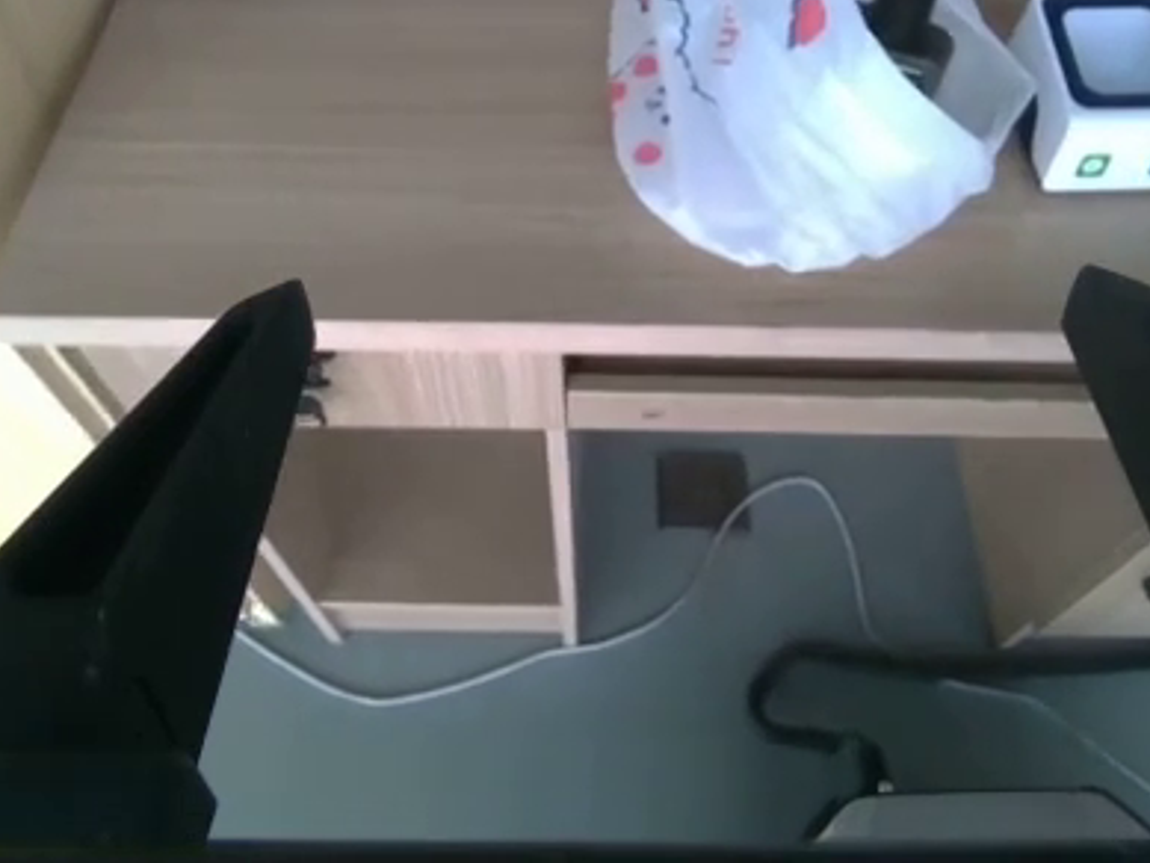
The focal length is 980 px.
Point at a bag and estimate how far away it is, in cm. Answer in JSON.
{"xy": [787, 96], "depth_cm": 47.7}
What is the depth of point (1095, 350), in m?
0.121
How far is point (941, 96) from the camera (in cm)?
57.4
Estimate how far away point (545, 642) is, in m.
1.133
